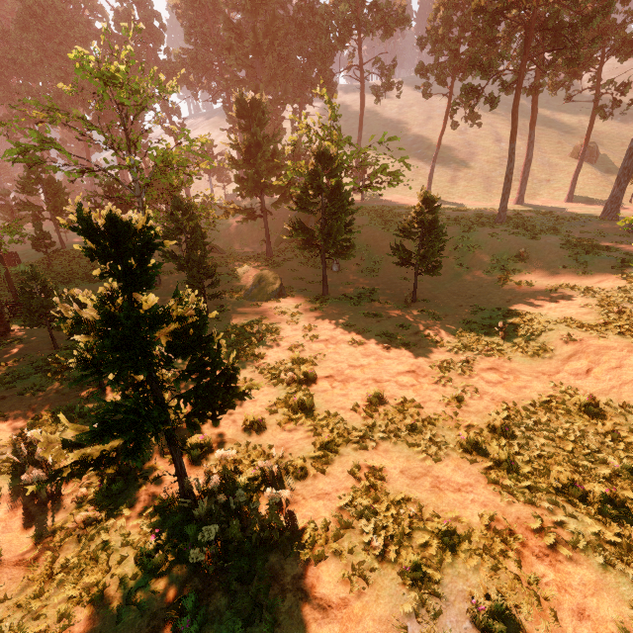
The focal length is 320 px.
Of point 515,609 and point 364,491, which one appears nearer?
point 515,609

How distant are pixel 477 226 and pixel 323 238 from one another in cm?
1554

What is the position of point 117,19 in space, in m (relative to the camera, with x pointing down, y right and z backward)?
(-40.09, -26.88, -42.69)

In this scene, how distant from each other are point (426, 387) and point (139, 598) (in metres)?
8.86

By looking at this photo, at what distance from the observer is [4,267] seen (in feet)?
59.9

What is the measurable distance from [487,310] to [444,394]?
8983 mm

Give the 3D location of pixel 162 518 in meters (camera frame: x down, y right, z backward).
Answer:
(4.21, -3.20, -6.59)

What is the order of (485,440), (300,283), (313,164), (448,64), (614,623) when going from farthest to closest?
(448,64)
(300,283)
(313,164)
(485,440)
(614,623)

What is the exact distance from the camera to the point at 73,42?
41031 millimetres

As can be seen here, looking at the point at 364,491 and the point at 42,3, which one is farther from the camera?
the point at 42,3

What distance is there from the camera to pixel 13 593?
5.42 metres

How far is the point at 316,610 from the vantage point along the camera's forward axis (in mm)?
5055

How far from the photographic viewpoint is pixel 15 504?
6883 millimetres

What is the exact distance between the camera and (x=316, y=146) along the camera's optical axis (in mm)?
17016

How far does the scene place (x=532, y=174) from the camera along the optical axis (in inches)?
1885

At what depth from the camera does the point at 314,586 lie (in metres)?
5.37

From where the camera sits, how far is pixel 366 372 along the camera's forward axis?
1171 centimetres

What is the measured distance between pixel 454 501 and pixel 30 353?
17.0 metres

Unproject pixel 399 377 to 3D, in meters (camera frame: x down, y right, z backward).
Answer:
(2.17, 2.94, -11.28)

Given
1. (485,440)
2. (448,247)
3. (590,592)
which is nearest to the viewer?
(590,592)

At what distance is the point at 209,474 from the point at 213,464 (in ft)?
4.19

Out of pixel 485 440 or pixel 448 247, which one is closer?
pixel 485 440

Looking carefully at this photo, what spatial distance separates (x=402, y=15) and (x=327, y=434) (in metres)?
44.9
